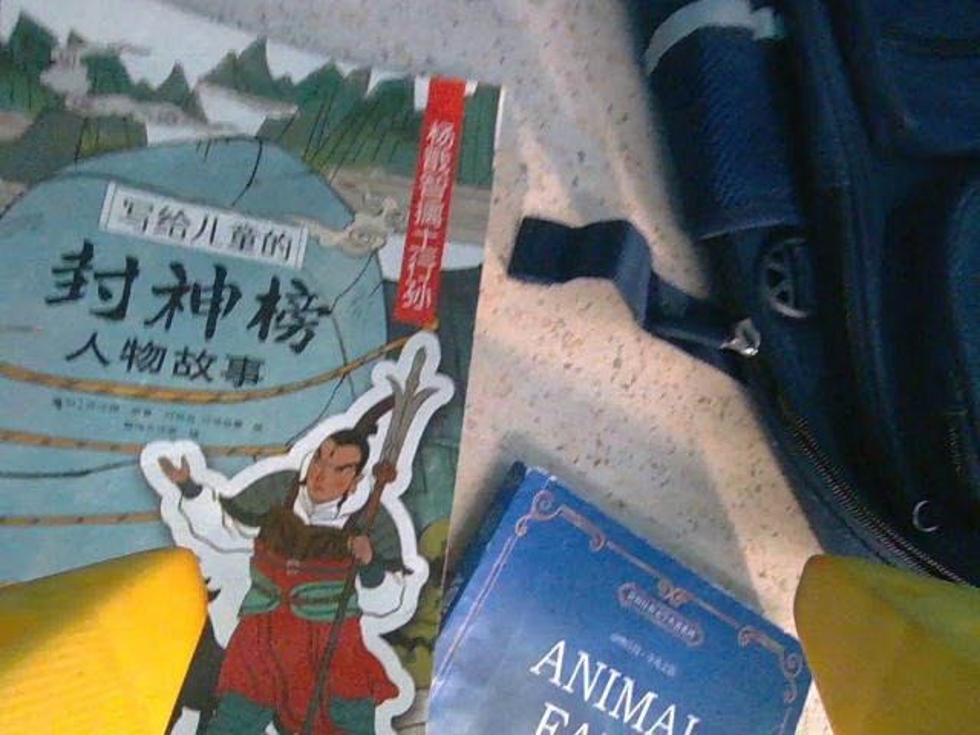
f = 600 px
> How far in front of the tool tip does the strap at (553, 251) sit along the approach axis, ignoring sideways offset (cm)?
14.7 cm forward.
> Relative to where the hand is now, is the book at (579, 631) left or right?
Easy: right.
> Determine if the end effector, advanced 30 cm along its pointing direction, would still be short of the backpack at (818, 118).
no
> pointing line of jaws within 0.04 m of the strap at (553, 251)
yes
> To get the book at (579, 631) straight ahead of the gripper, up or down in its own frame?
Shift down.
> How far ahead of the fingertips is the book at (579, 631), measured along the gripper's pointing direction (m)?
Looks like 0.070 m.
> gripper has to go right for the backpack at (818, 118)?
yes
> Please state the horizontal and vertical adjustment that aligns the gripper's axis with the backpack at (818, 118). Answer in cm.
It's 11.7 cm right and 5.5 cm up.
